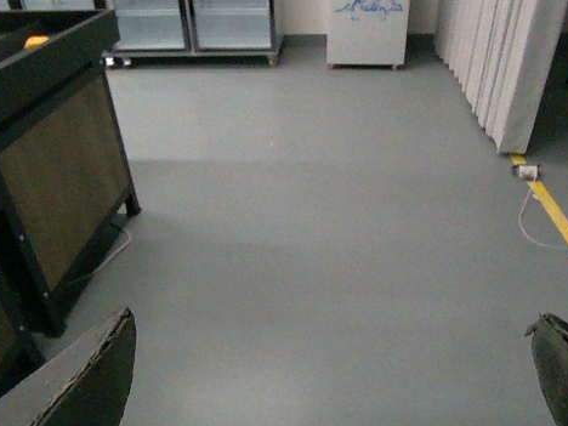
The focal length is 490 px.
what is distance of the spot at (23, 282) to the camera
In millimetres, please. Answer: Maybe 1173mm.
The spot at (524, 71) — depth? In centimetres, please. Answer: I'd estimate 194.1cm.
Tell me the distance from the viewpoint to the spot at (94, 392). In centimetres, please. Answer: Approximately 8.2cm.
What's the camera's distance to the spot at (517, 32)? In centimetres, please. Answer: Approximately 197.4cm.
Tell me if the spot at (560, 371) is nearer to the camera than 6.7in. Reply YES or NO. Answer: YES
